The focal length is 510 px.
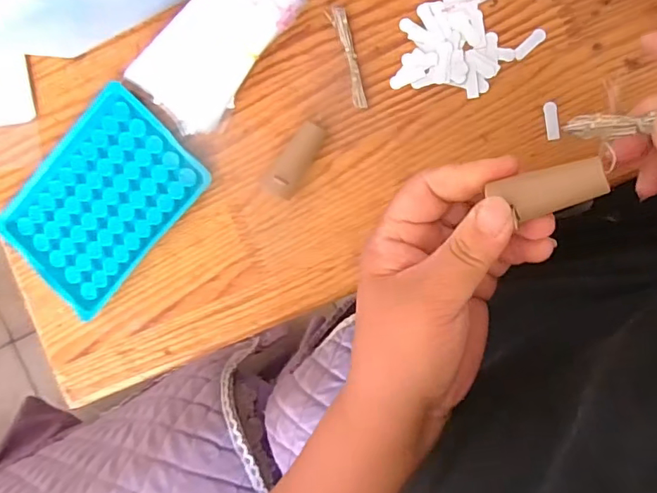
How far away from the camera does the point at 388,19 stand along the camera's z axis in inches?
11.99

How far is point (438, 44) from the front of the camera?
295mm

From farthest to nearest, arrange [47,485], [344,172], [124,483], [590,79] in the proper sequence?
[47,485] → [124,483] → [344,172] → [590,79]

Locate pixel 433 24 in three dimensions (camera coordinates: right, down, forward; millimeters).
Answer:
(64, -135, 295)

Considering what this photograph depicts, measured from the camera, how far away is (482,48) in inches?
11.37

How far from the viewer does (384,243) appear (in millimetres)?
240

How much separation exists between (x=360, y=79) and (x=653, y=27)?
175mm

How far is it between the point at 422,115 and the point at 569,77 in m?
0.091

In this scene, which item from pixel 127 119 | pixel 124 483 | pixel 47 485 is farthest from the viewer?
pixel 47 485

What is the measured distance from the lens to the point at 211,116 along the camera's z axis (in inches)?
13.43

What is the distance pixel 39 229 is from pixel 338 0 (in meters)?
0.254

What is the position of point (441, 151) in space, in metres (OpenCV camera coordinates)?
(0.071, -0.060, 0.308)

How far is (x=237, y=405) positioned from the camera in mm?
614

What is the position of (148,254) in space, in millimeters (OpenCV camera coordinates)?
(-114, 3, 366)

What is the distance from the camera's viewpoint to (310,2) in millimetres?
313

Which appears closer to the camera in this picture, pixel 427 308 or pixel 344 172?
pixel 427 308

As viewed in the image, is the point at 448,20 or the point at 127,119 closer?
the point at 448,20

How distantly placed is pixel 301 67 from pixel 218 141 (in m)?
0.072

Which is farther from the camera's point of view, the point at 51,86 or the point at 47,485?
the point at 47,485

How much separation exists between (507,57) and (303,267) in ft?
0.604

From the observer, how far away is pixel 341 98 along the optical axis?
319 millimetres

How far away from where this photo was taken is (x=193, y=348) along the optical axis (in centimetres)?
37.4

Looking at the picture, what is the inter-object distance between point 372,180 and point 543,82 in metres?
0.122
